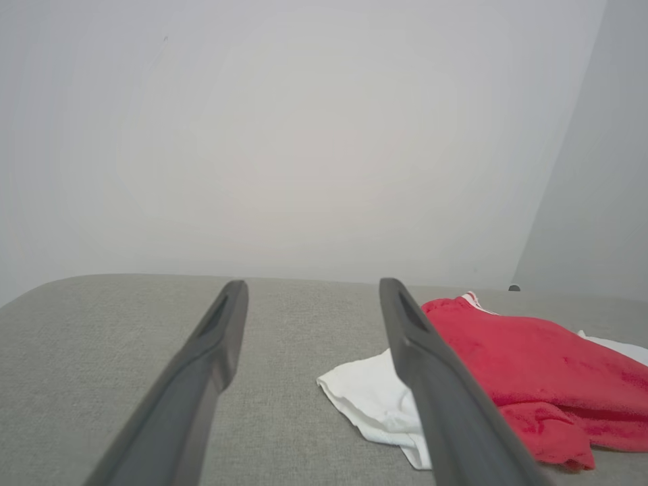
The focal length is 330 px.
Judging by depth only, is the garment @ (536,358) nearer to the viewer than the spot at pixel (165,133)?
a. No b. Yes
b. Yes
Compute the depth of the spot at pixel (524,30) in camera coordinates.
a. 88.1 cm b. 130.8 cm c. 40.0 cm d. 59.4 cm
d. 59.4 cm
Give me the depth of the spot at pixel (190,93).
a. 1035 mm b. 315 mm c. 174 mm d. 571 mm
d. 571 mm
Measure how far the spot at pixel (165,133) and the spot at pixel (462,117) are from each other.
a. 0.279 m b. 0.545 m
b. 0.545 m
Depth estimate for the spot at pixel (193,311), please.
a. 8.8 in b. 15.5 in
b. 15.5 in
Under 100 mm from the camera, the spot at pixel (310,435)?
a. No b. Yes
a. No
